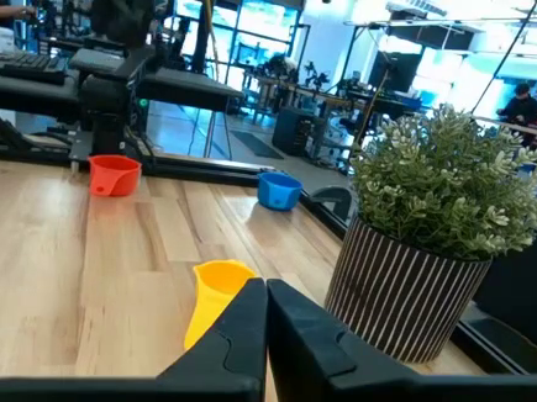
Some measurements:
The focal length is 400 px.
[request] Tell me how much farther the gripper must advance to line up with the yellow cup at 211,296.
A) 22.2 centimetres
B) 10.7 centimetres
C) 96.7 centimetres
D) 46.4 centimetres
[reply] A)
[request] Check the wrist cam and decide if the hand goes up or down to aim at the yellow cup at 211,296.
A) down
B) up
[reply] A)
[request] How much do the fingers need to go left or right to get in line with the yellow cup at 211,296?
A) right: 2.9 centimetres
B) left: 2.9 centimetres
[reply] B)
